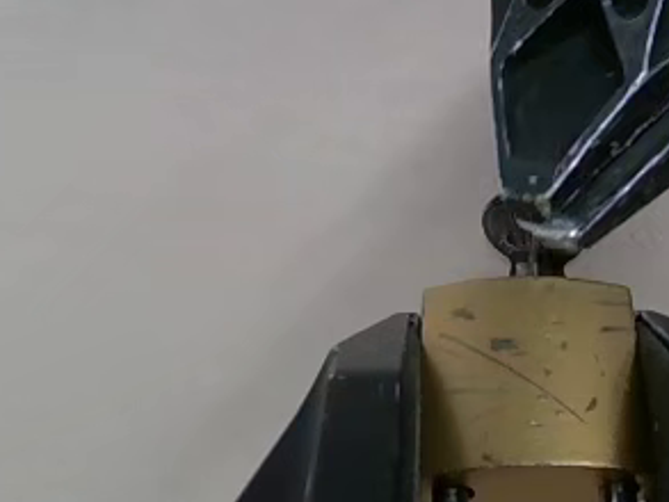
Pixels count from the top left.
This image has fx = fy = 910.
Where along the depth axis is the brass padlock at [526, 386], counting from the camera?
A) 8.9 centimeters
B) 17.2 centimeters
A
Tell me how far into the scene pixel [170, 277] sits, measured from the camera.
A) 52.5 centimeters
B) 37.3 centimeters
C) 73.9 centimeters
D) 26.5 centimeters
D
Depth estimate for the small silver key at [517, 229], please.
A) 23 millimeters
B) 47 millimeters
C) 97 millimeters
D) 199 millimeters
C
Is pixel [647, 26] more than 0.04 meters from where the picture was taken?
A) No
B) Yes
B
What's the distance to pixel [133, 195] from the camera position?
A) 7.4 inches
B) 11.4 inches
B
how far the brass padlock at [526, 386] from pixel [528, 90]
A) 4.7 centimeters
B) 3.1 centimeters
B
